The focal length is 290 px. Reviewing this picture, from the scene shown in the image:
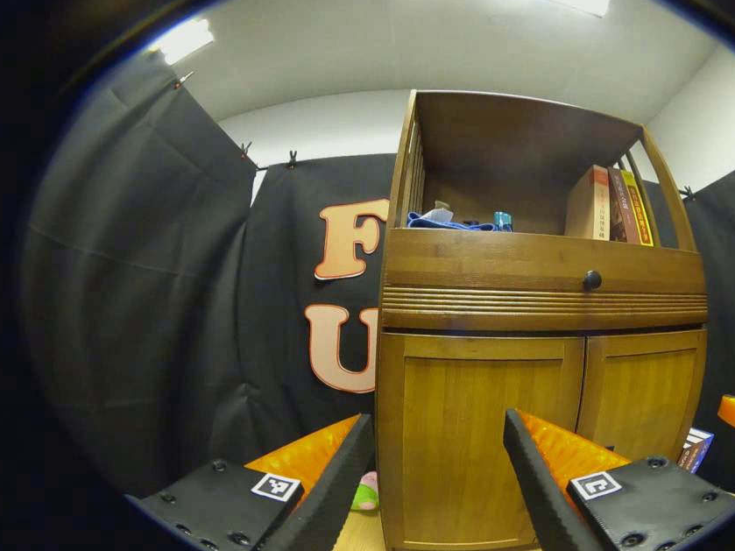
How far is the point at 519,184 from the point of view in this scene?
71.5 centimetres

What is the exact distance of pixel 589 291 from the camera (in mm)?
278

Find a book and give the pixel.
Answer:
(696,449)

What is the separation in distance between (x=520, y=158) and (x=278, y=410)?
121.3 centimetres

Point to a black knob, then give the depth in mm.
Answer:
(592, 279), 267 mm

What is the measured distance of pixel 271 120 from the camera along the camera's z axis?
187.1 centimetres

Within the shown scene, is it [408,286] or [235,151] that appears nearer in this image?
[408,286]

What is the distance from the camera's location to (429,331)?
33.1 cm

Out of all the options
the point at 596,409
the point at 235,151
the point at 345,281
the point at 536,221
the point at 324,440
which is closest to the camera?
the point at 324,440

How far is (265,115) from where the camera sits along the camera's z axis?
1.914 metres

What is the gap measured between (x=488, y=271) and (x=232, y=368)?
87.7 cm

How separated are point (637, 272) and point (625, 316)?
0.260ft

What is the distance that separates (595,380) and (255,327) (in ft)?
3.143

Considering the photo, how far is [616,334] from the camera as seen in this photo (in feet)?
0.842

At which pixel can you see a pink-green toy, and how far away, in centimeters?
[365, 493], 49.6 centimeters

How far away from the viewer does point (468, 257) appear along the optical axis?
339 millimetres

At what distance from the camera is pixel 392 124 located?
1.468 metres

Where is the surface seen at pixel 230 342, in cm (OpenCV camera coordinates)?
(-48.2, 24.6, 85.8)

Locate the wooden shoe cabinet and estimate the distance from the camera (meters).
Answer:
[542, 307], 0.293 meters

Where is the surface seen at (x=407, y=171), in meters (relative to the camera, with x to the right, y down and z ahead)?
(0.068, -0.228, 0.502)

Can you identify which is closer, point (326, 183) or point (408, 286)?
point (408, 286)
